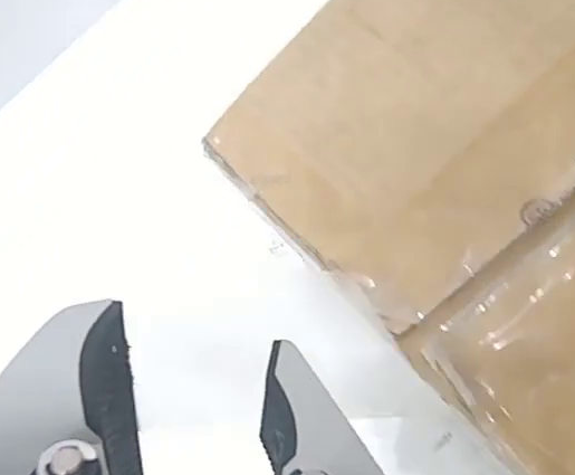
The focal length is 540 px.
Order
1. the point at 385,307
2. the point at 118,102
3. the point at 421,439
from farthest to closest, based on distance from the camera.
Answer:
the point at 118,102, the point at 421,439, the point at 385,307

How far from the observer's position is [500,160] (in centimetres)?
19.2

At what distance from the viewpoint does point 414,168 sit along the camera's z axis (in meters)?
0.200

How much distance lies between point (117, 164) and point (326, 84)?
0.898 ft

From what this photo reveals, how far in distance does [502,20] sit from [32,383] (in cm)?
19.3

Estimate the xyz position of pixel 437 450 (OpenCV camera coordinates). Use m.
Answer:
(0.091, 0.126, 0.317)

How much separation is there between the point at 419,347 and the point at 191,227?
262mm

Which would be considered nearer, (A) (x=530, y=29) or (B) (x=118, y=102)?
(A) (x=530, y=29)

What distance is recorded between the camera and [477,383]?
17.0 cm

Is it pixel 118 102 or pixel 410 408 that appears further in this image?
pixel 118 102

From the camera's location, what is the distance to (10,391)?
0.093 m

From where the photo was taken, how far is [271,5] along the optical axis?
0.450 m

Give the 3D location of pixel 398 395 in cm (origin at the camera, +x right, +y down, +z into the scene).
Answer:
(6.9, 9.7, 33.3)

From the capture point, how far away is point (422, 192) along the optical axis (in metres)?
0.196

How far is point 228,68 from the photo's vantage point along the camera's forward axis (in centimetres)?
44.4

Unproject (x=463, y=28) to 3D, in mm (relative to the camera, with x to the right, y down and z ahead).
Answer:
(60, -70, 212)

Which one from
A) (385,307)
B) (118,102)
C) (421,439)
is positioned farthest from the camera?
(118,102)

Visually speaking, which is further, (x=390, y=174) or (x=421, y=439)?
(x=421, y=439)

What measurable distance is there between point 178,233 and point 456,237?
26.3 centimetres

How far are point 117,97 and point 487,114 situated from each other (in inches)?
13.82

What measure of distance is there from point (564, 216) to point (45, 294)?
38.4cm

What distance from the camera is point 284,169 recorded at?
0.215 metres

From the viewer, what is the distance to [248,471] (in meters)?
0.339
